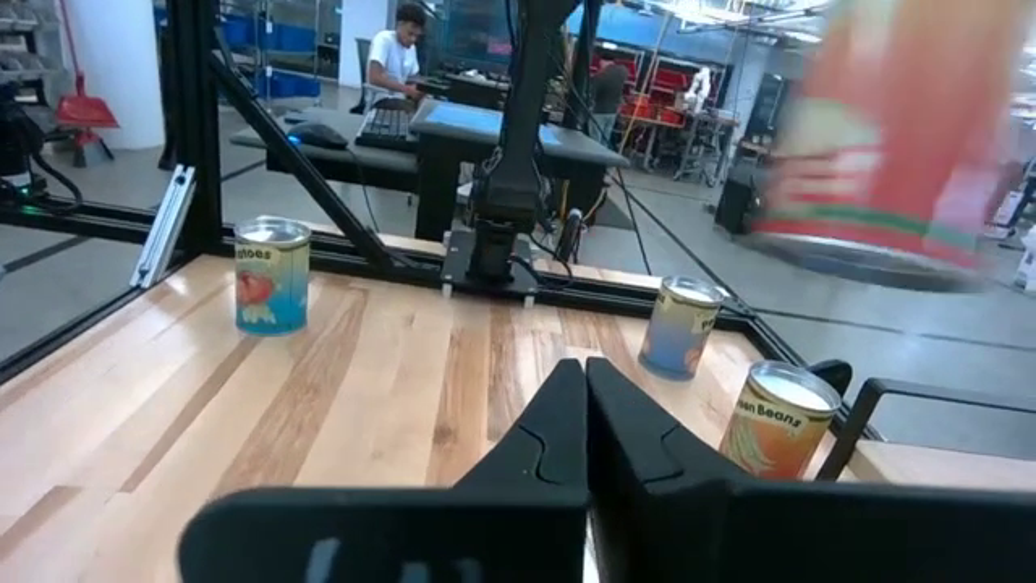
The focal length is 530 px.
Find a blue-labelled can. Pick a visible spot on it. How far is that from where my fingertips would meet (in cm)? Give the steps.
Where the fingertips would meet: at (575, 383), depth: about 10.9 cm
Blue-labelled can: at (271, 245), depth: about 48.8 cm
Forward = object depth - fingertip depth = 48.8 - 10.9 = 37.9 cm
Right of the fingertips: about -24.8 cm
Down from the fingertips: about -6.4 cm
Total distance = sqrt(forward^2 + right^2 + down^2) = sqrt(37.9^2 + (-24.8)^2 + (-6.4)^2) = 45.7 cm
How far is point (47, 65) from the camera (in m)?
3.195
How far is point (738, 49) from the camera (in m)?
4.510
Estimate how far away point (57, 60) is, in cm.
322.0
